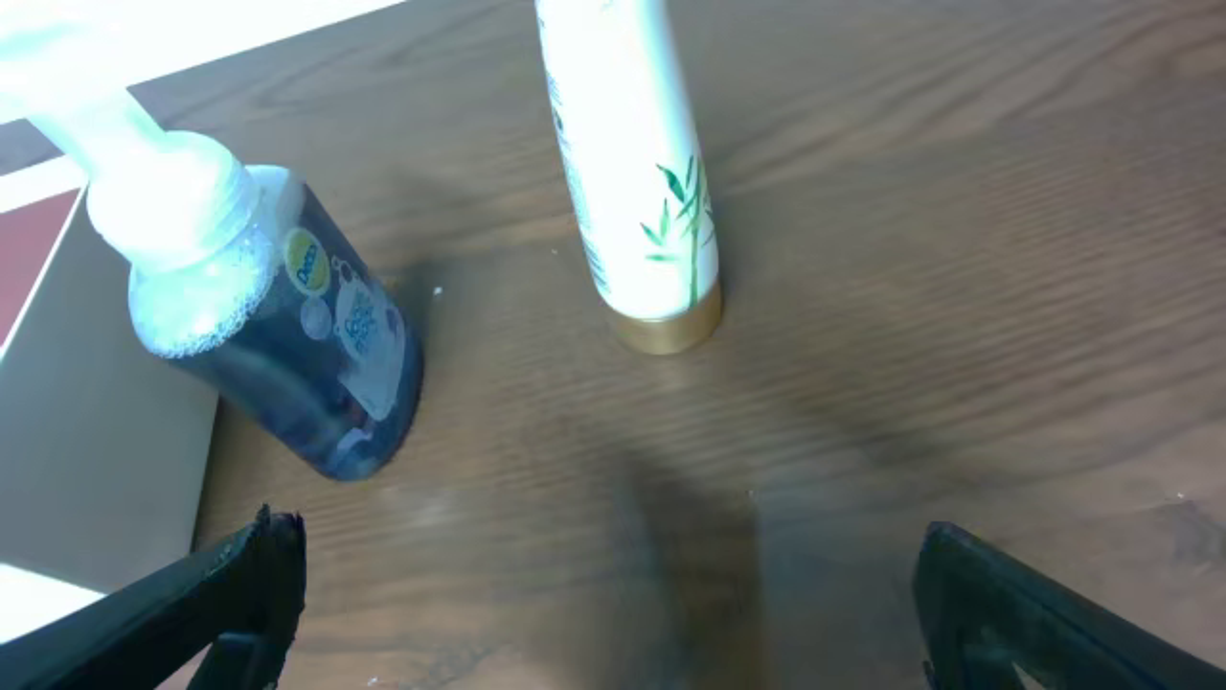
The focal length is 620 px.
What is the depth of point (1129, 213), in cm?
24.3
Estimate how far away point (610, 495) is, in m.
0.222
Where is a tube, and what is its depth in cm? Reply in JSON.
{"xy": [633, 173], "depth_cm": 18.3}
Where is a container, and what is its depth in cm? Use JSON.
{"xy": [58, 441], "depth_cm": 20.9}
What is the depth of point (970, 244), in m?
0.252
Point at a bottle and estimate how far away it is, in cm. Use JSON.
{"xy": [288, 326], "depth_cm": 19.7}
